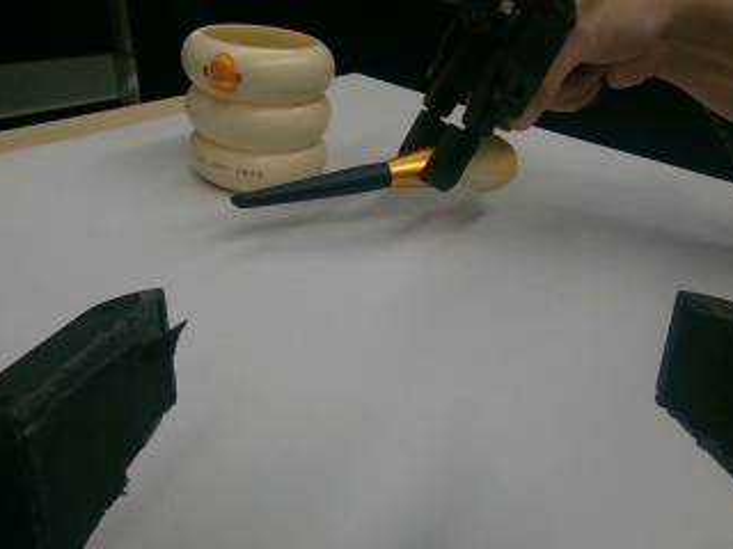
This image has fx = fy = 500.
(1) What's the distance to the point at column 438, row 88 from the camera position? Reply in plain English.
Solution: Its depth is about 325 mm.
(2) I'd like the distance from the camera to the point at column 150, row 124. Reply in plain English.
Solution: Depth: 444 mm.
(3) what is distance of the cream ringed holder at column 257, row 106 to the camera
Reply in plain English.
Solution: I'd say 322 mm.
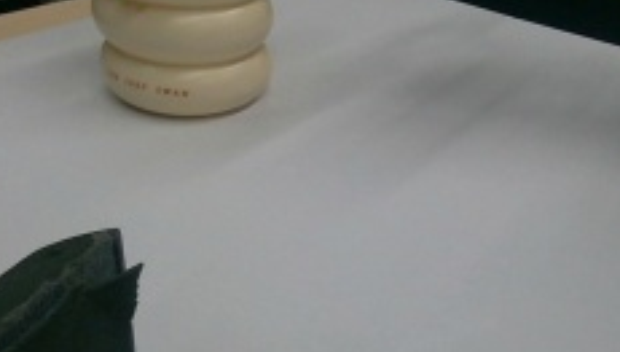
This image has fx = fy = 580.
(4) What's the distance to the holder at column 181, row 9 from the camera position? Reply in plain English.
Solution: Its depth is about 317 mm.
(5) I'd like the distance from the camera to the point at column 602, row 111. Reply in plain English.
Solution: Depth: 413 mm.
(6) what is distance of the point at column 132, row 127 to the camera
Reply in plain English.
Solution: I'd say 342 mm.
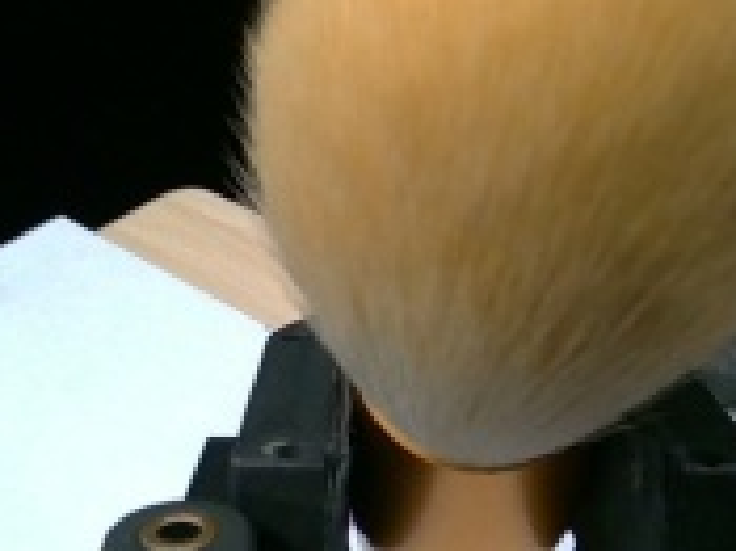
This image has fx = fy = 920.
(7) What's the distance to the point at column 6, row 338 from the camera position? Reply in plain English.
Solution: Its depth is about 495 mm.
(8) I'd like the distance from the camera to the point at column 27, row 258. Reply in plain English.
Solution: Depth: 558 mm.
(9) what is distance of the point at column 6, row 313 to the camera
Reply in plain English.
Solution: I'd say 514 mm.
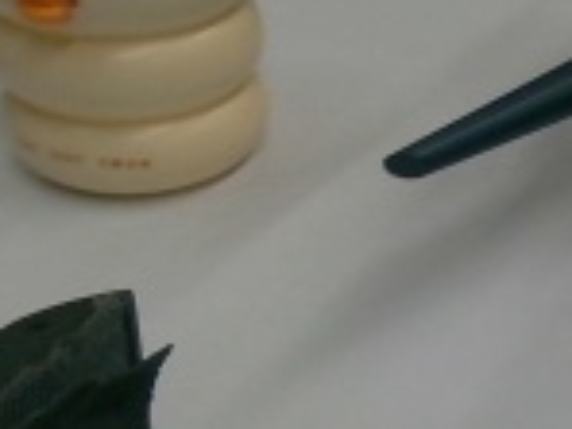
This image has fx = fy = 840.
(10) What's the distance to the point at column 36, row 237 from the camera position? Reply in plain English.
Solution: Its depth is about 330 mm.
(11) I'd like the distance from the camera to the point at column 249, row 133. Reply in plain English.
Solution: Depth: 356 mm.
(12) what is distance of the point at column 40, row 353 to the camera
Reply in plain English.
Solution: I'd say 75 mm.
